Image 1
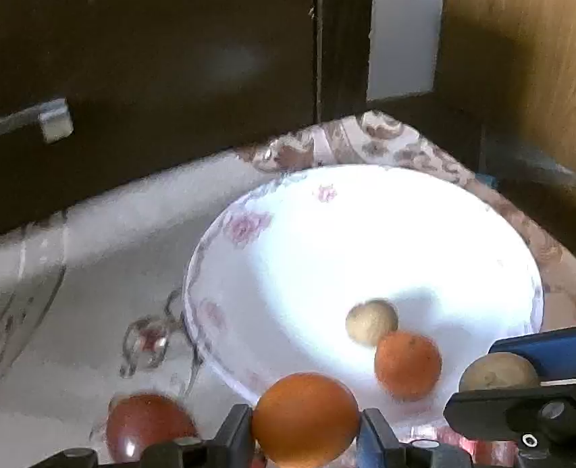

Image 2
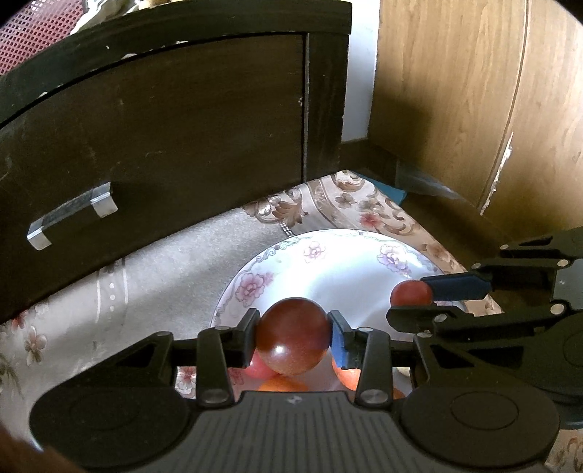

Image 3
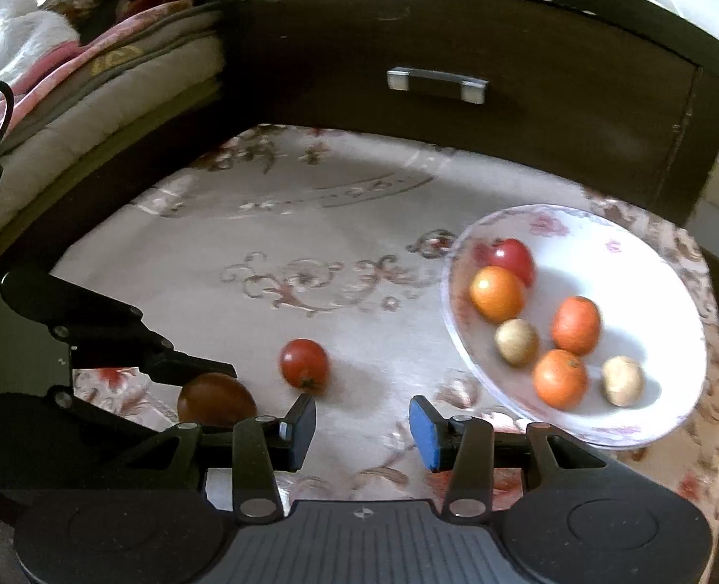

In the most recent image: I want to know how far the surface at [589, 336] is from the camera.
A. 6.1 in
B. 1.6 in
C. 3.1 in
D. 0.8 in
A
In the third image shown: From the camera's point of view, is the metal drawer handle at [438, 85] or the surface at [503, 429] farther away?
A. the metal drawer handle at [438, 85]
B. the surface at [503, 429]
A
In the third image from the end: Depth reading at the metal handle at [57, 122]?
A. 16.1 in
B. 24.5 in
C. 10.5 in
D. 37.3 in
C
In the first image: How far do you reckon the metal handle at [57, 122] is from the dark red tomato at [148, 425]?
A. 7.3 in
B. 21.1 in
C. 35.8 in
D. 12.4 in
A
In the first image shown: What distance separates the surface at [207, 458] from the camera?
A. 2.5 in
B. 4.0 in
B
